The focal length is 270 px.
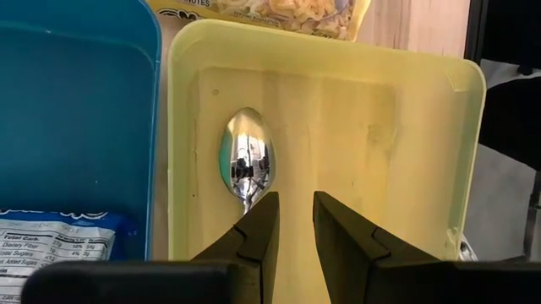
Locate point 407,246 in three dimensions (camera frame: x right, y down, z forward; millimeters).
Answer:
(32, 22, 64)

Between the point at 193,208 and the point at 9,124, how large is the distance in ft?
0.38

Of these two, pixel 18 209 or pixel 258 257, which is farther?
pixel 18 209

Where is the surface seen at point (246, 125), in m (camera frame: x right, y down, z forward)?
(-0.017, -0.019, 0.180)

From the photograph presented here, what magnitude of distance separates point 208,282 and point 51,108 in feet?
0.59

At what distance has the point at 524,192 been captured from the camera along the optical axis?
161.5 cm

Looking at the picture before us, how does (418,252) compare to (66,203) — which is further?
(66,203)

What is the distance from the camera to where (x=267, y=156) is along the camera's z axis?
0.600 ft

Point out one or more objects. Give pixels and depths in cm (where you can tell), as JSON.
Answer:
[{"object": "spoon", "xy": [246, 165], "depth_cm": 17.7}, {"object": "blue tray", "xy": [76, 110], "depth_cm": 16.3}, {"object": "yellow tray", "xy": [423, 127]}, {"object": "printed packet", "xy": [51, 241], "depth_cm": 14.5}]

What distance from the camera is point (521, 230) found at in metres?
1.67

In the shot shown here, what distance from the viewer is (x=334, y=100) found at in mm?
212

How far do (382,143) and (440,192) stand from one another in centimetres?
5.8

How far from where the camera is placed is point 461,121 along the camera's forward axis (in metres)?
0.19

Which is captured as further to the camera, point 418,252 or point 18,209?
point 18,209

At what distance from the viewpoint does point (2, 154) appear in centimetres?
15.6

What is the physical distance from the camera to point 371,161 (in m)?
0.23

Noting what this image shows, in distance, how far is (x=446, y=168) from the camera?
0.665ft

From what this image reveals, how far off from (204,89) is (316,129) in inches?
3.47
